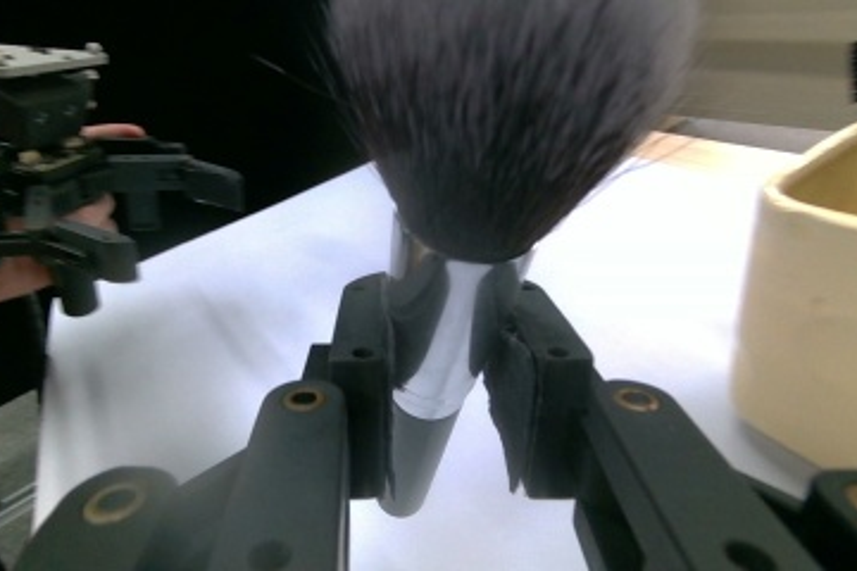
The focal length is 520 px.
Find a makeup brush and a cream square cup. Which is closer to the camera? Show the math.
Makeup brush: at (505, 93), depth ~ 5.6 cm
Cream square cup: at (815, 358), depth ~ 17.1 cm
Comparison: 5.6 < 17.1
Closer to the camera: makeup brush
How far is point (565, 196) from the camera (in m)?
0.066
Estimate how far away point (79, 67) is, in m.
0.296
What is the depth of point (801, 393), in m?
0.183
